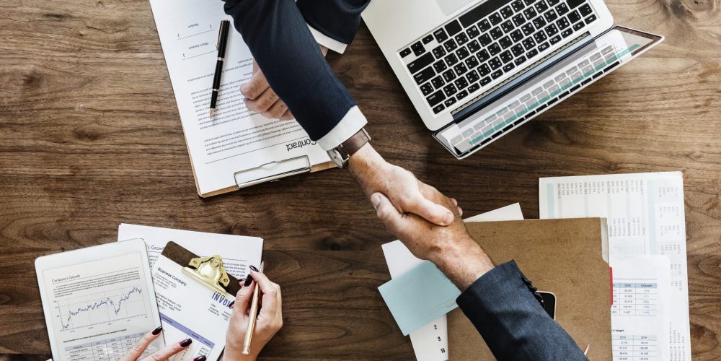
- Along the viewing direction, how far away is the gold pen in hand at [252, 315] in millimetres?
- In this image, the depth of the gold pen in hand at [252, 315] is roughly 1047mm.
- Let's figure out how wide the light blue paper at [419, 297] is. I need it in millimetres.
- The light blue paper at [419, 297] is approximately 103mm in width.
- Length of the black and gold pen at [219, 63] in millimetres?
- Judging from the image, the black and gold pen at [219, 63] is about 141mm long.
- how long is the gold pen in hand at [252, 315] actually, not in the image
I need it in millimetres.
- The overall length of the gold pen in hand at [252, 315] works out to 131mm.
